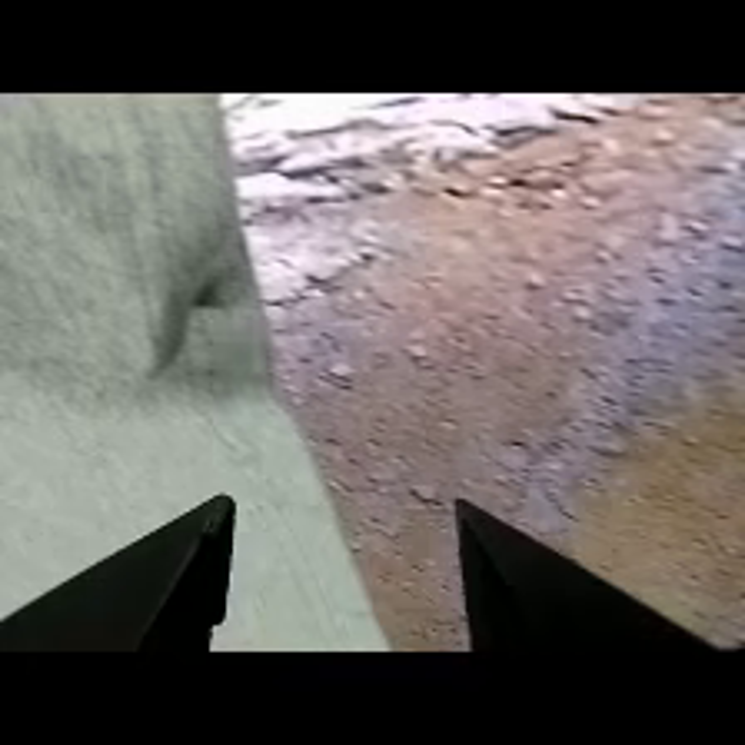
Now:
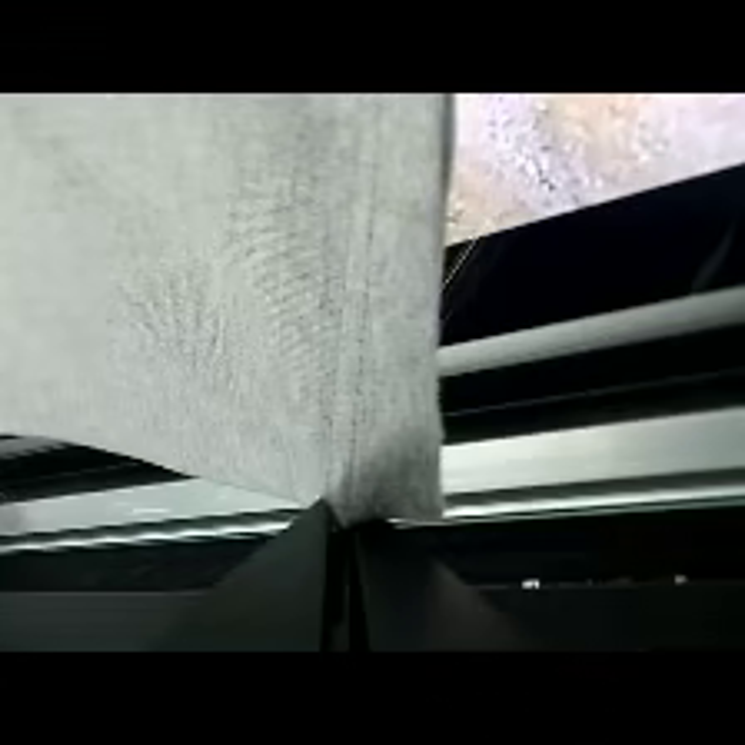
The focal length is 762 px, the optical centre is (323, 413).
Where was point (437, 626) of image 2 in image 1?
on the gripper
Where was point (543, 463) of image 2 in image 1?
out of view
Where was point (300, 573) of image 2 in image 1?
on the gripper
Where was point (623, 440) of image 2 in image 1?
out of view
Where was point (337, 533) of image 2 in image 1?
on the gripper
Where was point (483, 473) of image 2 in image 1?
out of view
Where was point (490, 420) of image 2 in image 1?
out of view
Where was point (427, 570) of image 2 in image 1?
on the gripper
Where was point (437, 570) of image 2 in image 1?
on the gripper
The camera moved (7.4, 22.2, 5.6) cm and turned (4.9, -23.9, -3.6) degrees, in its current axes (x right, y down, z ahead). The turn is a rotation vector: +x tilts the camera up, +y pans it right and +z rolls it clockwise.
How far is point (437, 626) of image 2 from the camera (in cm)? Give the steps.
Same point in image 1: it moves with the camera, so can't triangulate
Estimated depth ~ 10.4 cm
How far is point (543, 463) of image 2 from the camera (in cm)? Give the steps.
Same point in image 1: out of view, so can't triangulate
Estimated depth ~ 29.5 cm
